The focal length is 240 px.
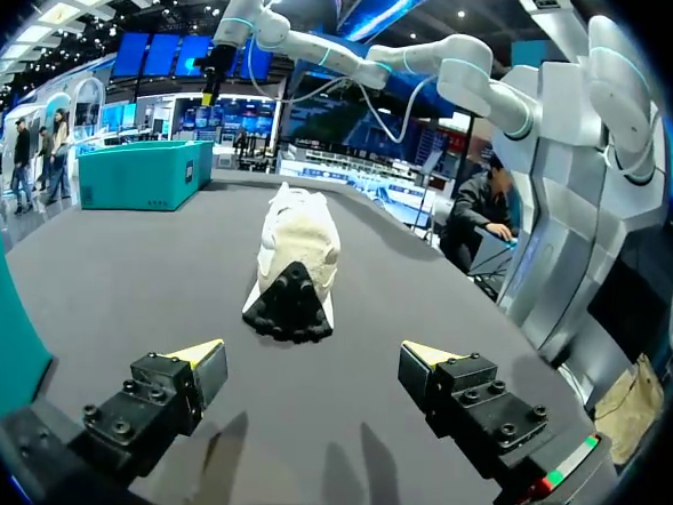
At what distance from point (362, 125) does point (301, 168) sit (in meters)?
1.09

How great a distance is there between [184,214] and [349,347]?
426 mm

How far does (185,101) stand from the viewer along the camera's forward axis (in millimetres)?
4104

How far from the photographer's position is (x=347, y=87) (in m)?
2.50

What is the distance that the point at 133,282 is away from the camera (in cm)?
21.6

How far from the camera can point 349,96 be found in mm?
2596

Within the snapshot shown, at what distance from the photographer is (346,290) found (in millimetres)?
317

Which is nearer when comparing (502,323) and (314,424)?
(314,424)

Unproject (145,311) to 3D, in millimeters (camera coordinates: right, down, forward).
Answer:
(-198, 60, 188)

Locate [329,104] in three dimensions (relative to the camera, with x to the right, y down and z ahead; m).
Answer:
(-0.065, -1.824, 2.584)

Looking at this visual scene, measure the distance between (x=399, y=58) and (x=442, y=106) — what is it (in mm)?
2381

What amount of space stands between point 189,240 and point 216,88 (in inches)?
18.39

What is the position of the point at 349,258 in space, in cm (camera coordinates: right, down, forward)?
(2.1, 1.1, 40.9)

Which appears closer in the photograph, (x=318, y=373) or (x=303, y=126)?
(x=318, y=373)

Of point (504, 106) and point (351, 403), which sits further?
point (504, 106)

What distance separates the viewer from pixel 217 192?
61.8cm

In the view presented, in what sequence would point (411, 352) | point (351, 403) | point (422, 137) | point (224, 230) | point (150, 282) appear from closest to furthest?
point (411, 352) < point (351, 403) < point (150, 282) < point (224, 230) < point (422, 137)

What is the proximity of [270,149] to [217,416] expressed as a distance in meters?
6.01

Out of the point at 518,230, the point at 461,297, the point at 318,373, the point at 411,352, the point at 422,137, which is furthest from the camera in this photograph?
the point at 422,137

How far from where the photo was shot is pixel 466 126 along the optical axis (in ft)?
13.33

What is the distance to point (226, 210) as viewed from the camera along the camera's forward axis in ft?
1.64

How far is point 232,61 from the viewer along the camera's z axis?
474 millimetres

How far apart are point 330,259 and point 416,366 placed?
12.9 centimetres
